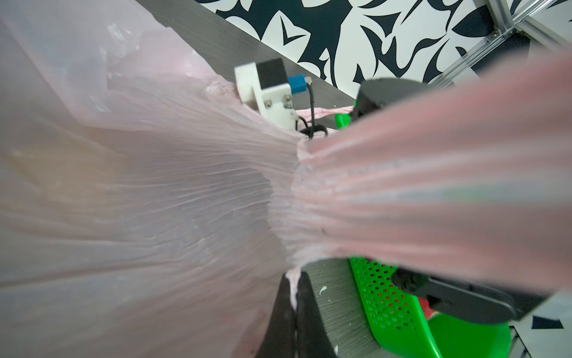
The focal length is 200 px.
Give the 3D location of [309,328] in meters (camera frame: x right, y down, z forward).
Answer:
(0.006, 0.047, 0.065)

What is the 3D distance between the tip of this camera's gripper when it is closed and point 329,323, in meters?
0.20

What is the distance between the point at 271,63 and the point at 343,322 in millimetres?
294

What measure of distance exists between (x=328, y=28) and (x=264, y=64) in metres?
0.52

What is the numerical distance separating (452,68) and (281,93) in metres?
0.93

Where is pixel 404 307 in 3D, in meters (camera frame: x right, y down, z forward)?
(0.127, 0.140, 0.222)

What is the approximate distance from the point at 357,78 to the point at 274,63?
2.173 feet

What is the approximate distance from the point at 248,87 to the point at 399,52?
742 millimetres

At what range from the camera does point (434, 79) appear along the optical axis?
31.88 inches

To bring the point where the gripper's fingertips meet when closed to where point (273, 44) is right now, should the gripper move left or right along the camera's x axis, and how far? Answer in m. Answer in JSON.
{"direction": "left", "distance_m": 0.046}

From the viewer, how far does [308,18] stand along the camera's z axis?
534mm

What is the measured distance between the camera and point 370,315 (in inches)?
10.66

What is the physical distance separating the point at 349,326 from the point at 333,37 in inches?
25.74

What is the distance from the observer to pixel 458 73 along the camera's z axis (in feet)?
2.52

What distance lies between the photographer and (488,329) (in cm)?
30.2

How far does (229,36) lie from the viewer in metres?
0.44

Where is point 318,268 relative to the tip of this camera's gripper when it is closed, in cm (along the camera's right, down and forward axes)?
(4.1, 7.4, 18.3)

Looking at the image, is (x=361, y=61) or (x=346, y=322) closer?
(x=346, y=322)

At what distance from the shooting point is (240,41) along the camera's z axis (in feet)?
1.50

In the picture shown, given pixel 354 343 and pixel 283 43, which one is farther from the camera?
pixel 283 43

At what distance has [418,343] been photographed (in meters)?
0.20

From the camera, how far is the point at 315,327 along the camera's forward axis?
2.57 inches

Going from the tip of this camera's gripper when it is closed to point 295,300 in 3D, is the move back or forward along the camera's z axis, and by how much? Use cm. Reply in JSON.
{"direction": "back", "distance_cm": 1.9}

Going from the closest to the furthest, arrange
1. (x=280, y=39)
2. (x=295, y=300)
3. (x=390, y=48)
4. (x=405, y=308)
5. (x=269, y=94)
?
(x=295, y=300) → (x=269, y=94) → (x=405, y=308) → (x=280, y=39) → (x=390, y=48)

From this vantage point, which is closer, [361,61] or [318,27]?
[318,27]

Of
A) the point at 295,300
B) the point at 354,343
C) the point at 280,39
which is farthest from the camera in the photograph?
the point at 280,39

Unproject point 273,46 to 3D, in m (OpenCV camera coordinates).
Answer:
(-0.044, -0.333, 0.563)
